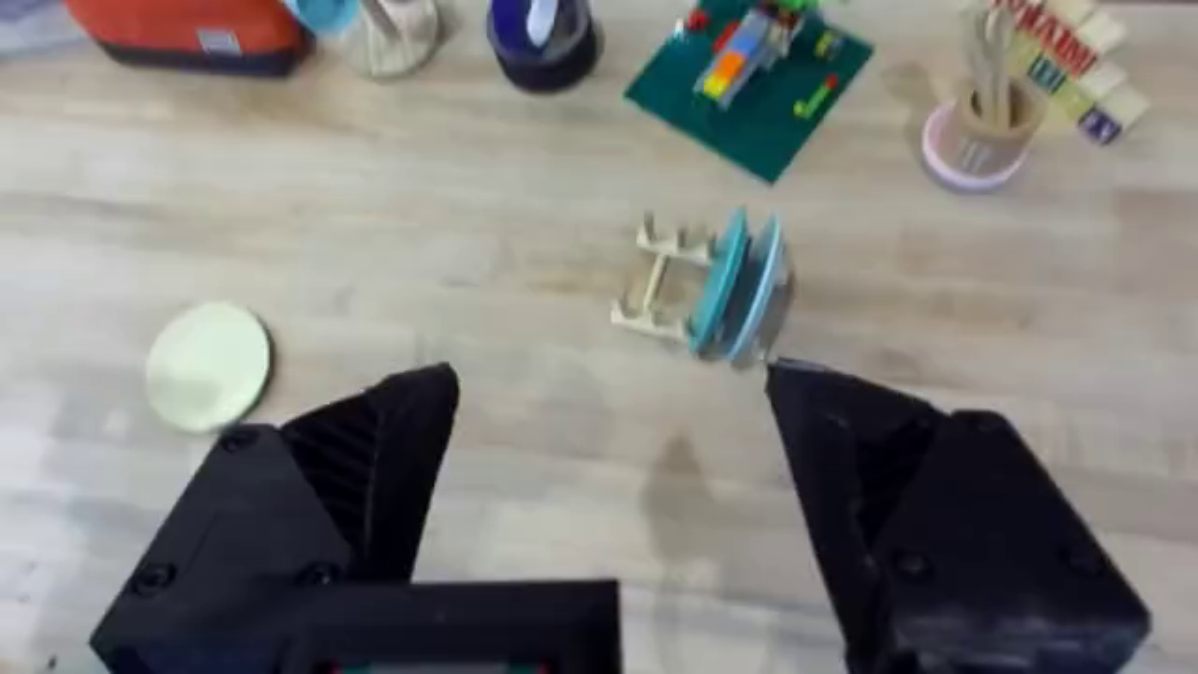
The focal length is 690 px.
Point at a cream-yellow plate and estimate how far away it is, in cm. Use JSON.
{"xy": [210, 354], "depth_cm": 60.8}
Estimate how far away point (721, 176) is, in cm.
59.2
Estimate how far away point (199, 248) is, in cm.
63.9
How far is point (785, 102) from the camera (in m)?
0.598
